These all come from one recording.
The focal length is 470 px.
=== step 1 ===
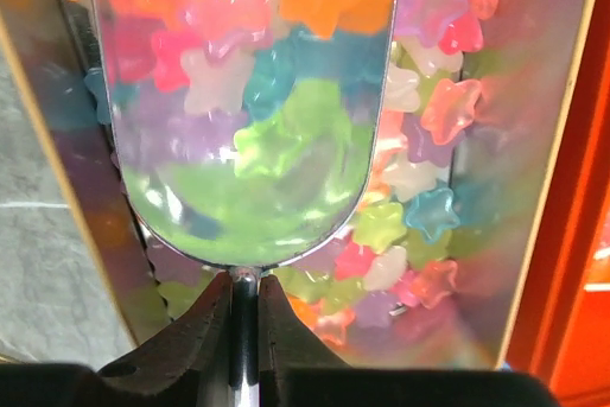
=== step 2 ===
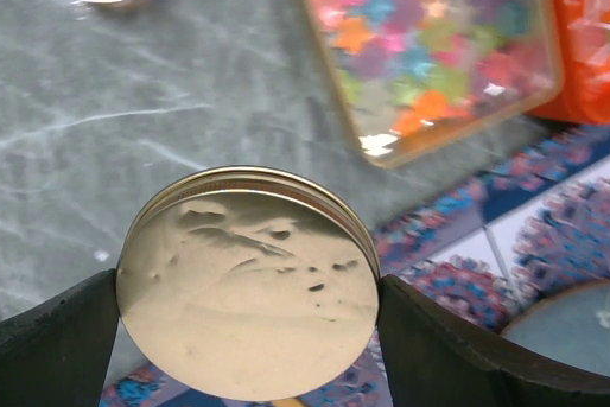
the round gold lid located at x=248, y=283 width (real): 7.7 cm
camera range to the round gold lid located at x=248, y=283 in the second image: 13.4 cm
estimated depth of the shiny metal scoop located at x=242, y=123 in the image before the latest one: 11.1 cm
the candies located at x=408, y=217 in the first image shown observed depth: 16.5 cm
